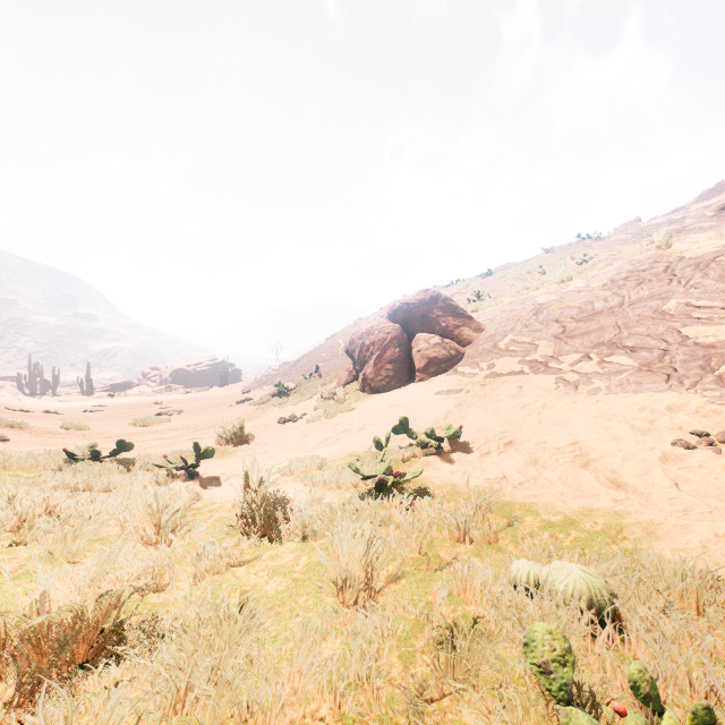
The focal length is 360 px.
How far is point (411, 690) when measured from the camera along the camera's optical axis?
1.24 meters

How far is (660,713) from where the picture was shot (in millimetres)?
1045

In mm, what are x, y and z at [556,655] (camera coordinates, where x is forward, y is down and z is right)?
(1074, 868, 576)

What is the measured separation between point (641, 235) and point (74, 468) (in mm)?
22156

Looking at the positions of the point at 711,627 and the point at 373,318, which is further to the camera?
the point at 373,318

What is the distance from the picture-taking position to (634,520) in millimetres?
2389

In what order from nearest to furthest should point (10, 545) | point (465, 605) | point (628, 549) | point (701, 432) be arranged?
1. point (465, 605)
2. point (628, 549)
3. point (10, 545)
4. point (701, 432)

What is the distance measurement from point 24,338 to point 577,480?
10237 centimetres

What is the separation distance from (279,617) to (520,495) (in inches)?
84.6

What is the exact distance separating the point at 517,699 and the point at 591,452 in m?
3.11

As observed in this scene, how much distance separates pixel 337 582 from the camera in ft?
6.00

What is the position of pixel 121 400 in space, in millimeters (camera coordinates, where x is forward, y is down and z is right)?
(24344, 2548, -16166)

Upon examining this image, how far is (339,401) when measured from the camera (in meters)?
8.71

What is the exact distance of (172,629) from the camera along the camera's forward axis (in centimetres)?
145

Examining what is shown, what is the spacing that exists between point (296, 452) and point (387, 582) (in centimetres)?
352

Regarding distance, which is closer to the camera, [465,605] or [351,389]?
[465,605]

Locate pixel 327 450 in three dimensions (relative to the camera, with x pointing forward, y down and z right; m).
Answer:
(5.15, 1.25, -0.49)

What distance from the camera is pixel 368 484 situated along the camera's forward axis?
11.6ft

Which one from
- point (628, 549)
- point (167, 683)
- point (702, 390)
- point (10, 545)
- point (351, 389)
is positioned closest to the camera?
point (167, 683)

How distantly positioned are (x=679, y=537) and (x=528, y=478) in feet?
3.81

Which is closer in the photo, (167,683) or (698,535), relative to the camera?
(167,683)

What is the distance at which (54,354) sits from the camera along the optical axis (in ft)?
248

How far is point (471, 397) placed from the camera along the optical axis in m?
6.48
